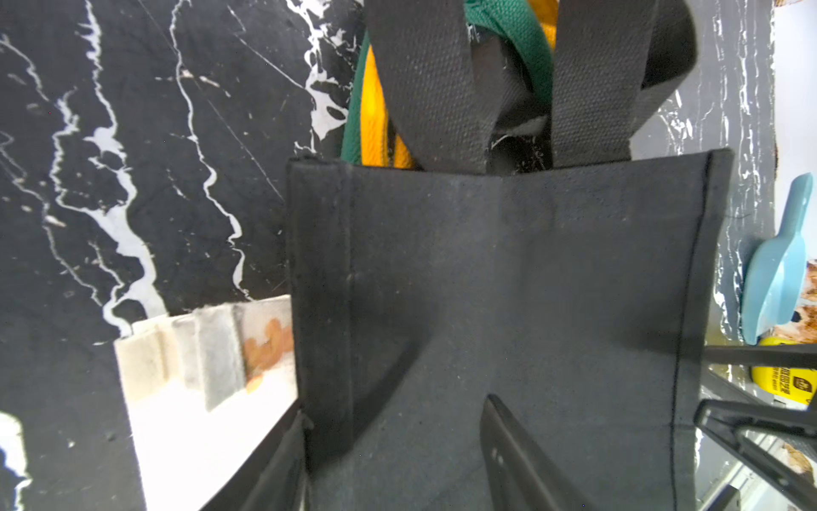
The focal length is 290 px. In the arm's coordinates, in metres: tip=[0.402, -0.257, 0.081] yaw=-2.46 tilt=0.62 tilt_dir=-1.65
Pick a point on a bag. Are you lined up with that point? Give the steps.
Bag: pixel (529, 288)
Spot straight below the gripper: (390, 399)
Gap right in the picture ≈ 0.074 m
Gap up in the picture ≈ 0.030 m
Picture right, in the arm's axes = (cos(yaw), sin(yaw)) = (cos(-2.46), sin(-2.46)) = (-0.777, -0.630)
Picture up, in the arm's axes = (-sin(yaw), cos(yaw)) = (0.630, -0.777)
Move = gap right × picture right + gap up × picture up = 0.074 × (-0.777, -0.630) + 0.030 × (0.630, -0.777) = (-0.039, -0.070) m
Goal = tip + move = (0.402, -0.257) + (-0.039, -0.070) = (0.363, -0.327) m
Distance to move = √((-0.039)² + (-0.070)²) = 0.080 m
Lined up (within 0.02 m)? 0.080 ≥ 0.02, so no
